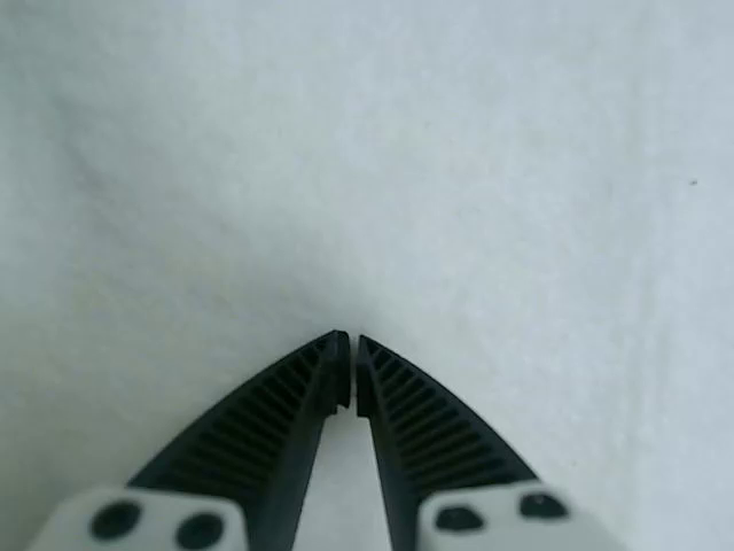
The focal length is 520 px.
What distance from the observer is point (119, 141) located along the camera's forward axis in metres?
0.119

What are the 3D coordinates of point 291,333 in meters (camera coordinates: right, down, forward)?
(-0.017, 0.016, 0.126)

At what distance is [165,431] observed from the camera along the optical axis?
13.2 cm

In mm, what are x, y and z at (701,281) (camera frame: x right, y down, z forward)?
(82, 3, 125)

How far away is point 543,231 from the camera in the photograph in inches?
4.82

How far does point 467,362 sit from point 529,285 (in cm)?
2.4

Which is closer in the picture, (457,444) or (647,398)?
(457,444)

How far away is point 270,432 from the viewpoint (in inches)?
3.61

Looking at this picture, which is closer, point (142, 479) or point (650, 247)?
point (142, 479)

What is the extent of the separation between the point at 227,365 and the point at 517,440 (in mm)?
75

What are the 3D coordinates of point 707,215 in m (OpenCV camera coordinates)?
(0.082, -0.012, 0.123)

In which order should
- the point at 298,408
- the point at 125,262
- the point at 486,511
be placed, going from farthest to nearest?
the point at 125,262, the point at 298,408, the point at 486,511

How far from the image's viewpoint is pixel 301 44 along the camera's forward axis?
0.381 ft

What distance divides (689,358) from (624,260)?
0.099 ft

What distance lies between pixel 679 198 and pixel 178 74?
0.389 ft

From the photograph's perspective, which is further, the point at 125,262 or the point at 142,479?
the point at 125,262

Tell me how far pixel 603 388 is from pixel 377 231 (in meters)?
0.068

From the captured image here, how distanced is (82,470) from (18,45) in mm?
101

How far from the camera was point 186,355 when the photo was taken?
0.414 ft

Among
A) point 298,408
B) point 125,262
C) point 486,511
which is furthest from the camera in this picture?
point 125,262

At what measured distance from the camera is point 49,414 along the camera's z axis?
128 millimetres

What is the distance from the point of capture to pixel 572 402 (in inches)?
5.07

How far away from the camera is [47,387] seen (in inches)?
5.00
